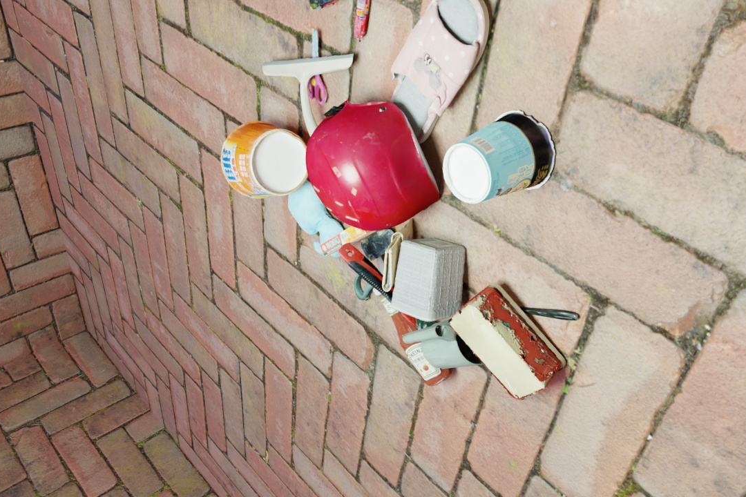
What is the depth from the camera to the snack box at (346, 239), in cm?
114.6
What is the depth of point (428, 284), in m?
0.976
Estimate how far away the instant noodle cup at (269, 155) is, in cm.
118.8
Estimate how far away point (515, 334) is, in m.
0.918
